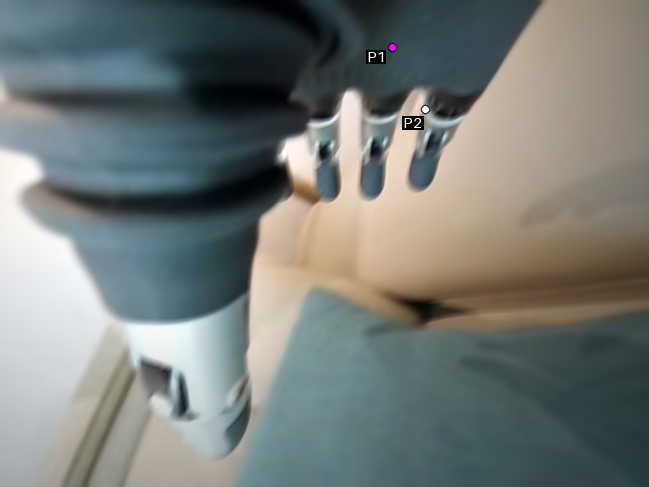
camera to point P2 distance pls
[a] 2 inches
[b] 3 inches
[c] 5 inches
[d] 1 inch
[c] 5 inches
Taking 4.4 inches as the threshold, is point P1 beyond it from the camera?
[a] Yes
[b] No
[b] No
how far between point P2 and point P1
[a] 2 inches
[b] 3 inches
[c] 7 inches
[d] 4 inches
[b] 3 inches
